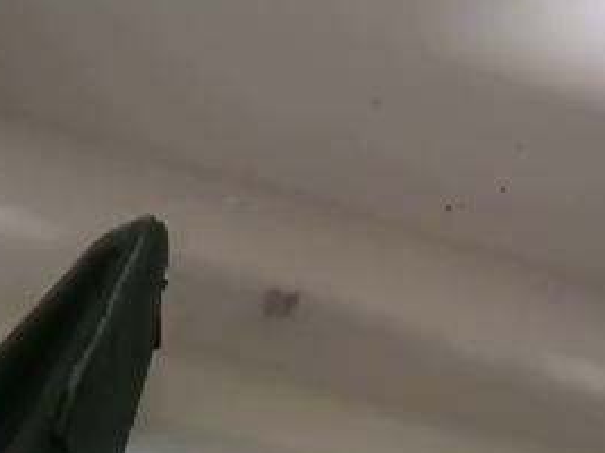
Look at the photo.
Depth to point (225, 175), please. [centimetres] Reply in plain English.
The distance from the camera to point (225, 175) comes out to 28.1 cm.
distance from point (418, 223) to point (590, 78)? [centimetres] Reply in plain English.
The distance from point (418, 223) to point (590, 78) is 8.5 cm.
Does the gap between the lens and point (418, 223) exceed 50 cm?
no
What depth would a depth sensor at the camera report for point (334, 155)? [centimetres] Reply in plain English.
The depth at point (334, 155) is 28.0 cm.
Could you estimate how far point (590, 78) is from the camera? [centimetres] Reply in plain English.
The distance from the camera to point (590, 78) comes out to 27.3 cm.
Report the depth value at point (123, 39). [centimetres] Reply in plain English.
Measured from the camera, point (123, 39) is 27.8 cm away.
How far is point (447, 207) from where the picture was taken? [centimetres] Reply in plain English.
The z-distance from the camera to point (447, 207) is 27.9 cm.
